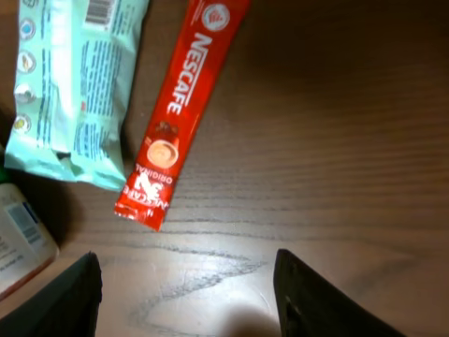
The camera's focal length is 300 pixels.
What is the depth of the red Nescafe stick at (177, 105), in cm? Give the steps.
True size ≈ 2.7 cm
Endpoints: (158, 98), (201, 115)
Size in the image = √((201 - 158)² + (115 - 98)²) = 46 px
Distance = focal length · true size / size in the image = 300 · 2.7 / 46 = 17.6 cm
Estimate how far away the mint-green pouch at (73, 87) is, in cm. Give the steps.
True size ≈ 6.9 cm
Endpoints: (15, 79), (129, 95)
Size in the image = √((129 - 15)² + (95 - 79)²) = 115 px
Distance = focal length · true size / size in the image = 300 · 6.9 / 115 = 18.0 cm
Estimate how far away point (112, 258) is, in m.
0.220
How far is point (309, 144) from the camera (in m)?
0.179
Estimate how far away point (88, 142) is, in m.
0.179
